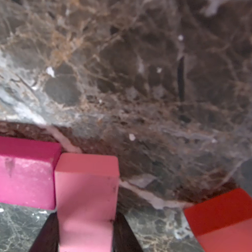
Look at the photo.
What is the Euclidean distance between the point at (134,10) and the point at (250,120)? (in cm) 6 centimeters
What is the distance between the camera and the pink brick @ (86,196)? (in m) 0.08 meters
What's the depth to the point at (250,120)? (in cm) 9 centimeters
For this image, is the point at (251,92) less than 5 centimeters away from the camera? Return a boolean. False
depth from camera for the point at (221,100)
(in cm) 8 centimeters
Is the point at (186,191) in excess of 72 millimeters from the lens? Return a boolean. True
